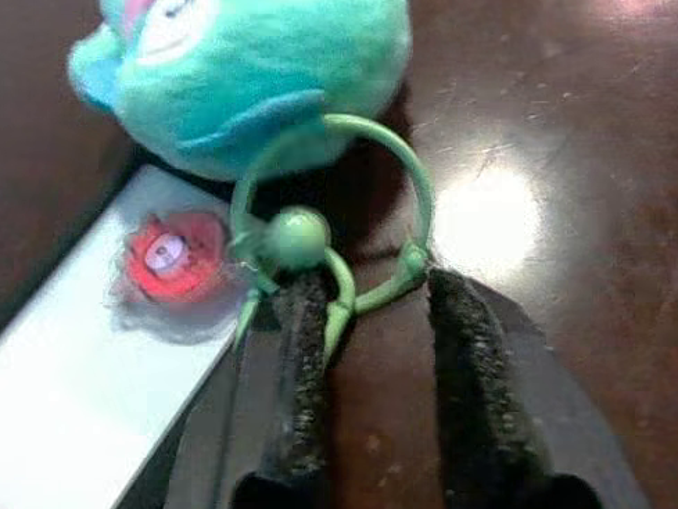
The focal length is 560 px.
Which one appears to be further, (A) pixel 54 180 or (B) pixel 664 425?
(A) pixel 54 180

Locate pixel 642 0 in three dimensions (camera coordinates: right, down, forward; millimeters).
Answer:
(82, -68, 150)

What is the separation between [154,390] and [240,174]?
0.047 metres

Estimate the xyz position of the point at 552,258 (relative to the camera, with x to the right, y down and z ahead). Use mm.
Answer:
(45, 1, 120)

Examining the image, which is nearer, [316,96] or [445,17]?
[316,96]

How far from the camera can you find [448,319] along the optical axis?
94 mm

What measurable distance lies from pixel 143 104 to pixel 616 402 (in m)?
0.107

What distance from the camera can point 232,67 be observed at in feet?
0.354

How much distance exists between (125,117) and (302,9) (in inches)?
1.66

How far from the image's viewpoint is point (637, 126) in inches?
5.18

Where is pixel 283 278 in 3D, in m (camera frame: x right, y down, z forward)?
(-0.011, 0.005, 0.114)

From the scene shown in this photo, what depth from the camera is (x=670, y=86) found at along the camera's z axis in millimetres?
135

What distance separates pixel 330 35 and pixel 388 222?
43 millimetres

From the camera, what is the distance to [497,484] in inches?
2.79

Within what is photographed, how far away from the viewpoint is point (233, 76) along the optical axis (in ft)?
0.355

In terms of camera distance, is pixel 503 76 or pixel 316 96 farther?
pixel 503 76

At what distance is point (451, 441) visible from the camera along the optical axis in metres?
0.091

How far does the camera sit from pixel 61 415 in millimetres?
116

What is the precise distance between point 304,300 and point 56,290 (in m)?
0.074

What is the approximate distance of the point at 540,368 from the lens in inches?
3.20
